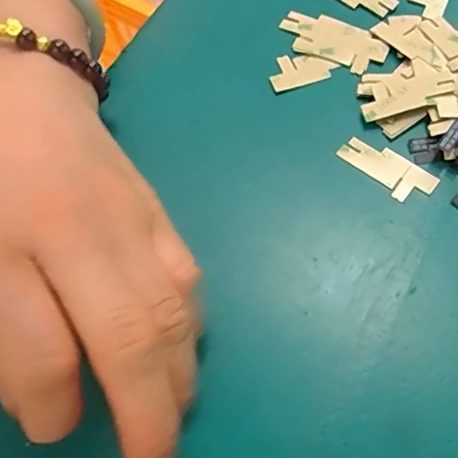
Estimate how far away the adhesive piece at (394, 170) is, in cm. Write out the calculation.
Endpoints: (345, 143), (429, 194)
Real size ≈ 4.0 cm
Size in pixels = √((429 − 345)² + (194 − 143)²) = 98 px
Focal length ≈ 560 px
Depth = focal length × real size / size in pixels = 560 × 4.0 / 98 = 22.9 cm
